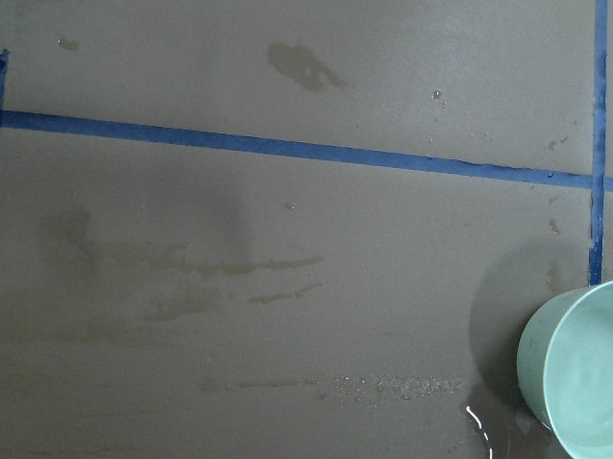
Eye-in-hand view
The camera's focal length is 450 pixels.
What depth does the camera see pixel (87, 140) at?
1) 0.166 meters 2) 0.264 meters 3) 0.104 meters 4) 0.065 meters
2
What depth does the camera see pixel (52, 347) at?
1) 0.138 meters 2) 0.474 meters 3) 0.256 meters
3
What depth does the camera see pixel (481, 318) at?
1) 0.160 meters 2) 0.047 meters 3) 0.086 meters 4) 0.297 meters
4
